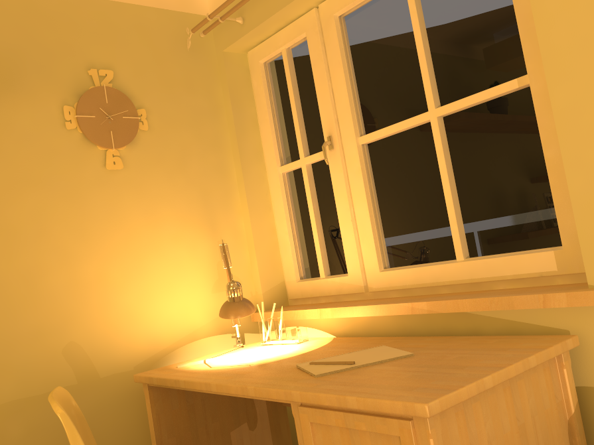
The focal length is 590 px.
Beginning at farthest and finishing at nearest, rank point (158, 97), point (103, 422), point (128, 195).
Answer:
point (158, 97)
point (128, 195)
point (103, 422)

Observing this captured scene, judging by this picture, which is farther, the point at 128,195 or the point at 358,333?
the point at 128,195

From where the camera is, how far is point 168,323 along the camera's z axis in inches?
97.8

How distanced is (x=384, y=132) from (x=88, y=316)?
1.35 metres

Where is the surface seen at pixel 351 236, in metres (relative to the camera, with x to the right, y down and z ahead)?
(0.23, 0.06, 2.46)

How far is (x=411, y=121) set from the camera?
219 centimetres

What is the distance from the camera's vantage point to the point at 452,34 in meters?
2.05

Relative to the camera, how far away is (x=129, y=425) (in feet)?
7.57

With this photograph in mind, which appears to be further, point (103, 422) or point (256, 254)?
point (256, 254)

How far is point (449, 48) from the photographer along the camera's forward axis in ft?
6.77

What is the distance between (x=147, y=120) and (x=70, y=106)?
0.34 meters

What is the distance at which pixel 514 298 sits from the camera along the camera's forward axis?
68.5 inches

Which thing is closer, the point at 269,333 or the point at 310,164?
the point at 269,333

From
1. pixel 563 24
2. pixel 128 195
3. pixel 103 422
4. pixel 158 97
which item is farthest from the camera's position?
pixel 158 97

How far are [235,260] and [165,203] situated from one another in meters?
0.43

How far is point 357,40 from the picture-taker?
2379 mm

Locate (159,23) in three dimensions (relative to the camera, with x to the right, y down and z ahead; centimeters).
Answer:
(-63, -92, 269)

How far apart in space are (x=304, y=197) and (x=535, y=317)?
4.04ft

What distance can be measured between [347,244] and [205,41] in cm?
122

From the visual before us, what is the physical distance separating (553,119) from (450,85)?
0.41m

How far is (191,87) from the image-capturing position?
9.01 ft

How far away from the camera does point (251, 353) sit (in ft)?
7.49

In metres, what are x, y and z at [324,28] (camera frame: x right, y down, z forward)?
(0.12, -0.81, 2.47)
